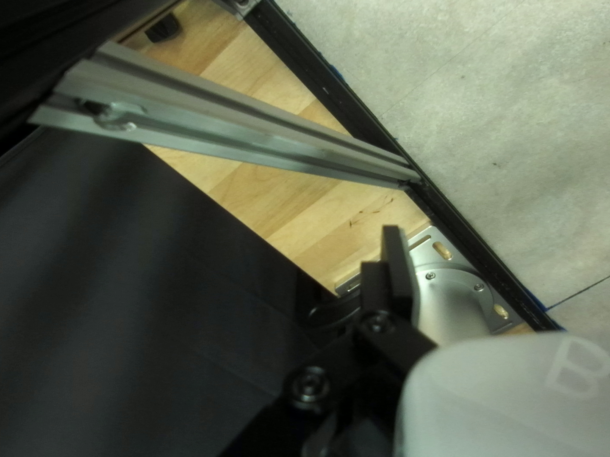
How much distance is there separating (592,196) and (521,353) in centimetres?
40.2

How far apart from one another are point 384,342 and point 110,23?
0.394ft

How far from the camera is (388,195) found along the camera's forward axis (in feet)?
1.343

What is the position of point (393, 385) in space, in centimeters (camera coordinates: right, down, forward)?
(2.0, 3.6, 10.2)

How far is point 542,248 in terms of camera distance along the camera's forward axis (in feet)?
1.446

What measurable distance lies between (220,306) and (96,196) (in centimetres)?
16.4

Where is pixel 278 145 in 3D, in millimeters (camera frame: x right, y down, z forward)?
(-11, -36, 195)

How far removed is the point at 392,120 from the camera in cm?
36.4

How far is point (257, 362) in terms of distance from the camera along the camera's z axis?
494 millimetres

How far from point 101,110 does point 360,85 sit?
0.808 feet

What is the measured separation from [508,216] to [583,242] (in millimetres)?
91

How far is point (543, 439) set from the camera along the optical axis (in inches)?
2.43

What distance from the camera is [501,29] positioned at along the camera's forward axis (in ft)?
1.045

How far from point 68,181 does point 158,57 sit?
165 millimetres

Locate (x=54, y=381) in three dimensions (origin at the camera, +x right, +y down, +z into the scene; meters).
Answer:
(-0.190, 0.117, 0.361)

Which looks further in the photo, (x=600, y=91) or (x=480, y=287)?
(x=480, y=287)

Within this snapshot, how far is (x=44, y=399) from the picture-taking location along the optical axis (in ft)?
1.149

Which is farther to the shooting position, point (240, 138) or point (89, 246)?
point (89, 246)

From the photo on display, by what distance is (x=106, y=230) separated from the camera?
435mm

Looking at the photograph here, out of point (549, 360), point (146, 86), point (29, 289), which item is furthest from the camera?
point (29, 289)

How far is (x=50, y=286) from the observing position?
0.388 meters

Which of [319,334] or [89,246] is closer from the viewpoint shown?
[89,246]

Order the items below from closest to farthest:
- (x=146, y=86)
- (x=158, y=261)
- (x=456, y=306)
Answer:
(x=146, y=86) → (x=456, y=306) → (x=158, y=261)
